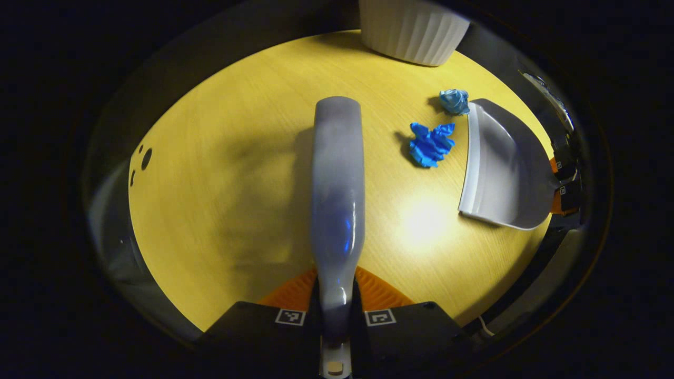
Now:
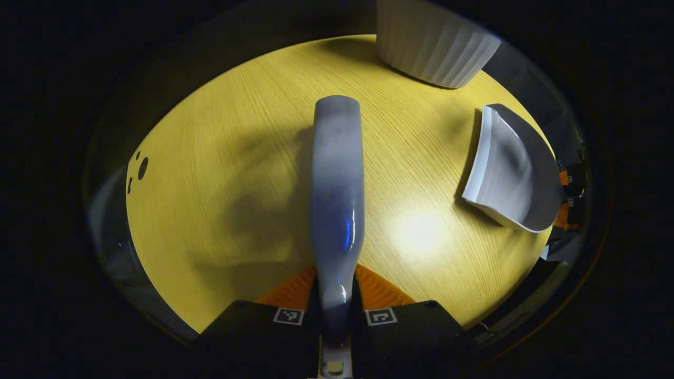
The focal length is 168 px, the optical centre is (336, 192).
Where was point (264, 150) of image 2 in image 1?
moved
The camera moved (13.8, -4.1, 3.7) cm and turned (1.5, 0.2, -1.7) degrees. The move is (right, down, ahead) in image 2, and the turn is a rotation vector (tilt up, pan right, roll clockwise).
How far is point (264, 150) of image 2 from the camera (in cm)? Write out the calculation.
In image 1: it moved, so can't triangulate
Estimated depth ≈ 16.3 cm
